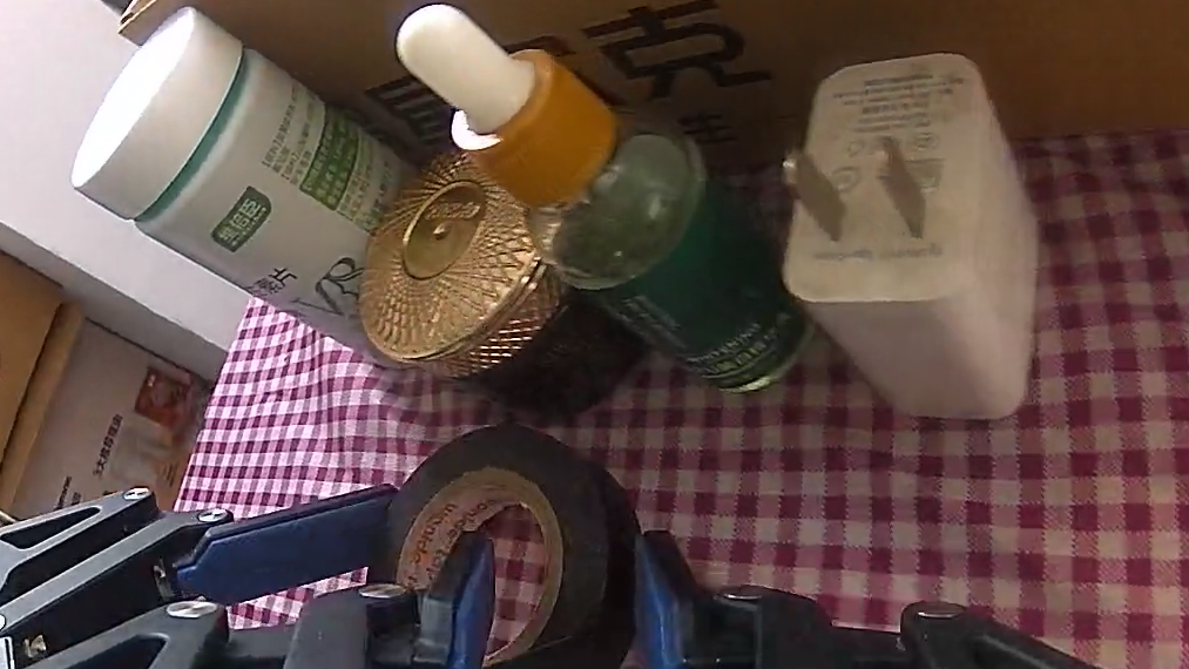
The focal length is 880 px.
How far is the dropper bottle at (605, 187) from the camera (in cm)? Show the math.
True size: about 3.2 cm
Opposite edges: (537, 242), (676, 131)
Size in the image = sqrt((676 - 537)^2 + (242 - 131)^2) = 178 px
Distance = focal length * true size / size in the image = 880 * 3.2 / 178 = 15.8 cm
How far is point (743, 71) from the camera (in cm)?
18.1
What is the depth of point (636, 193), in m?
0.152
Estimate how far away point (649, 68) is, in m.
0.188
